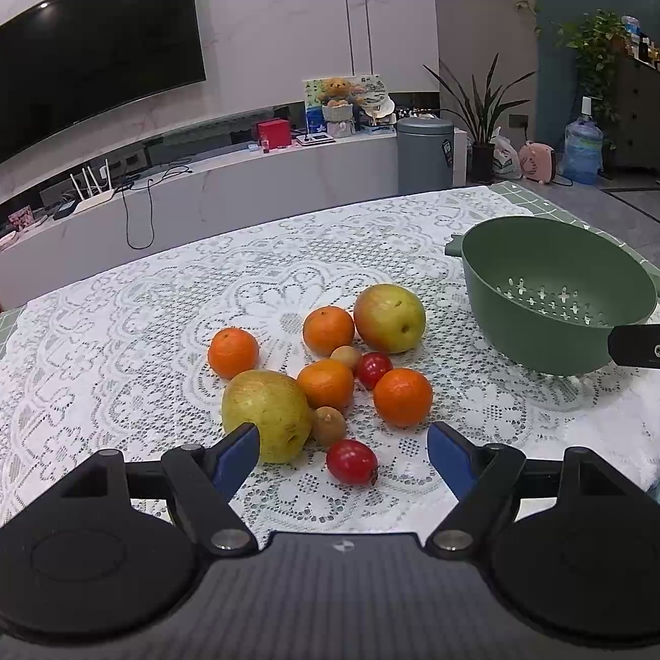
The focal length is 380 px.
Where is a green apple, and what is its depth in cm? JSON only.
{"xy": [387, 315], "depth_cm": 31.1}
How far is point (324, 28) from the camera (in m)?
1.35
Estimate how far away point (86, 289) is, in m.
0.52
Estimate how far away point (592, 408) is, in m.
0.27
